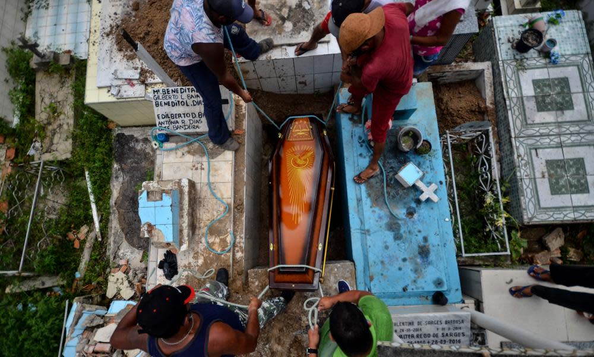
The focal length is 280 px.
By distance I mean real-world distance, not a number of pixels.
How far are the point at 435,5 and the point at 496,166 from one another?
9.14 ft

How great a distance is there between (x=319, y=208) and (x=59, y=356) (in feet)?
13.7

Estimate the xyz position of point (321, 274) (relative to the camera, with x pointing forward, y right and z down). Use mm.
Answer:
(3393, 294, 1172)

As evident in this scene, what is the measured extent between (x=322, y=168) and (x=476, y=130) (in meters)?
2.43

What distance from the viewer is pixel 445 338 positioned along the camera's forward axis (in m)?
2.98

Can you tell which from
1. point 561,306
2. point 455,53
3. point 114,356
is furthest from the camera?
point 455,53

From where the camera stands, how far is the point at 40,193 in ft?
16.1

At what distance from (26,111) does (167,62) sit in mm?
3022

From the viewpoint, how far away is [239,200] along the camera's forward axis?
3.74 metres

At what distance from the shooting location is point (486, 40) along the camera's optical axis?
4574 mm

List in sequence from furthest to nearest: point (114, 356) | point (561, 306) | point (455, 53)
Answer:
point (455, 53) → point (114, 356) → point (561, 306)

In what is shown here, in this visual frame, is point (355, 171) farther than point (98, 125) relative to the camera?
No

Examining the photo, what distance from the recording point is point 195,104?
11.9 ft

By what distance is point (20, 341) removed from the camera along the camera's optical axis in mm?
3906

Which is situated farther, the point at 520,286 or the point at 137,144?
the point at 137,144

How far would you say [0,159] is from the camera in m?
4.99

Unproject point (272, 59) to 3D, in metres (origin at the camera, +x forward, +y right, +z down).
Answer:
(4.07, -0.35, -1.73)

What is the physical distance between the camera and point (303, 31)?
13.4 ft

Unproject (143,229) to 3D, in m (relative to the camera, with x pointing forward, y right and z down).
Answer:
(3.27, -1.81, 0.60)

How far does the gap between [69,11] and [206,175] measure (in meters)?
4.53

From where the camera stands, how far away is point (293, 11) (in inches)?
163

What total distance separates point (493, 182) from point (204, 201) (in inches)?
166
